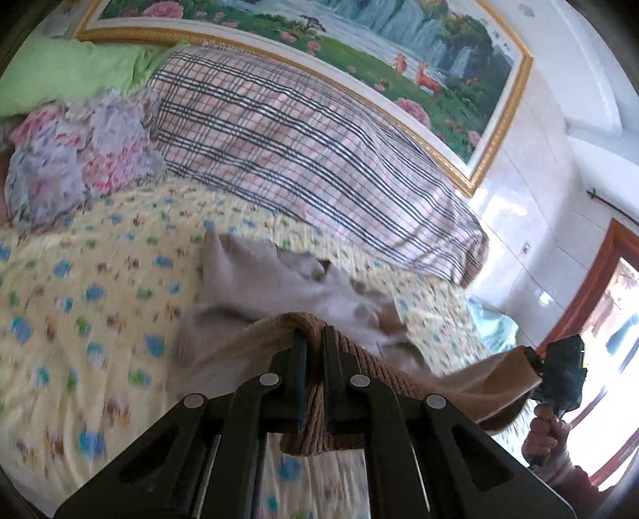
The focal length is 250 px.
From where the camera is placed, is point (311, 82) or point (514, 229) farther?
point (514, 229)

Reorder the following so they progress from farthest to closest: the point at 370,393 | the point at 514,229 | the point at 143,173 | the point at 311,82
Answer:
1. the point at 514,229
2. the point at 311,82
3. the point at 143,173
4. the point at 370,393

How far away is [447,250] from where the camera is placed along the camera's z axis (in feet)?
2.870

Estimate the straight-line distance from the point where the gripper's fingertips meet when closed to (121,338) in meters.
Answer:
0.242

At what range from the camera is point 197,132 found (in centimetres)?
50.4

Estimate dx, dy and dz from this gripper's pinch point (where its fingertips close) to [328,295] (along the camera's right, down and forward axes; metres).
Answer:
(0.026, 0.016, 0.339)

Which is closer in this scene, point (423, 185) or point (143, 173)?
point (143, 173)

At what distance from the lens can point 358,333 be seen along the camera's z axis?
0.436 meters

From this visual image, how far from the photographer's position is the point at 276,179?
0.621 meters

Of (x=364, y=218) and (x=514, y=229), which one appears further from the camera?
(x=514, y=229)

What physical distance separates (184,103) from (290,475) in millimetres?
759

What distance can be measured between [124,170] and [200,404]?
56.5cm

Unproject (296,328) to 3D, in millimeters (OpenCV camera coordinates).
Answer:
(-9, 29, 117)

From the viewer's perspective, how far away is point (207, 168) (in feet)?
1.863

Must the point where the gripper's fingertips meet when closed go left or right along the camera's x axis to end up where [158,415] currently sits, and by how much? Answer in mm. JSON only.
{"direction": "left", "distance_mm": 152}

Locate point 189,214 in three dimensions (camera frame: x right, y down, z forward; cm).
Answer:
(-27.0, -11.6, 47.4)

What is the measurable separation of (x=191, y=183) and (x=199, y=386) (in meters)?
0.538

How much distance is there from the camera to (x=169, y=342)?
0.837 ft

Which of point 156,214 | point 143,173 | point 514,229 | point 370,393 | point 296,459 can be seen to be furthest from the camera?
point 514,229

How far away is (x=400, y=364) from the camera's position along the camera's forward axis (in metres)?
0.425

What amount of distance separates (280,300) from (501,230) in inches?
56.02

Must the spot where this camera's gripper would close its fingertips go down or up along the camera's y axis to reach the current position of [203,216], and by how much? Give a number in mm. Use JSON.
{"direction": "up", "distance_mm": 148}

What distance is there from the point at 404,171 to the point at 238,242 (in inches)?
21.96

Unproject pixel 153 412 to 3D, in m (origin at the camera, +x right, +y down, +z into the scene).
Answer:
(-0.158, 0.141, 0.172)

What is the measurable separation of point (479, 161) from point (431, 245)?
56.0cm

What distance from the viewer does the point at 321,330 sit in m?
0.118

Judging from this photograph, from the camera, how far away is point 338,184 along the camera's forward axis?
25.70 inches
